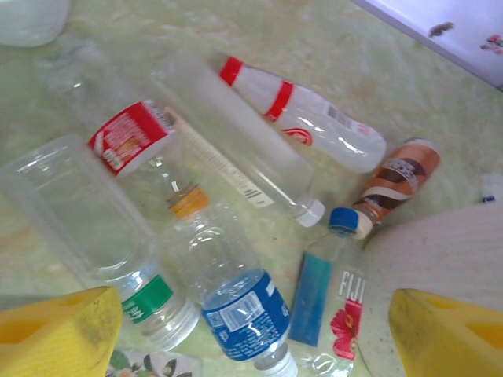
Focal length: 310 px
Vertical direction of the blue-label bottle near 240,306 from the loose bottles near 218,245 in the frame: down
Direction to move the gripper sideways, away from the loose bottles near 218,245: right.
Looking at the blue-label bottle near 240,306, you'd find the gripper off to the right in this shot.
